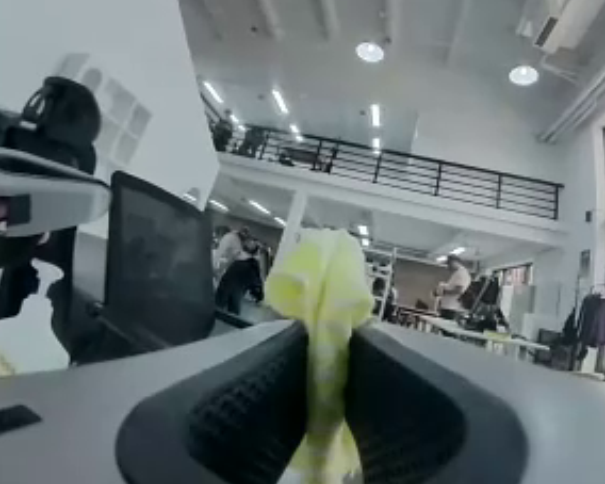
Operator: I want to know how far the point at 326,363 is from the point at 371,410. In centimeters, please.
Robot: about 2.0 centimeters
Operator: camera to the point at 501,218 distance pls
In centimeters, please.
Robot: about 541.1 centimeters
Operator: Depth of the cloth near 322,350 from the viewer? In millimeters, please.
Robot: about 104 millimeters
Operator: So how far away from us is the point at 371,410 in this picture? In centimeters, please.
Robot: about 9.9 centimeters
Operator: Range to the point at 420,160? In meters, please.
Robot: about 6.004 meters
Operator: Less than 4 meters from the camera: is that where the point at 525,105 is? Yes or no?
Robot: no
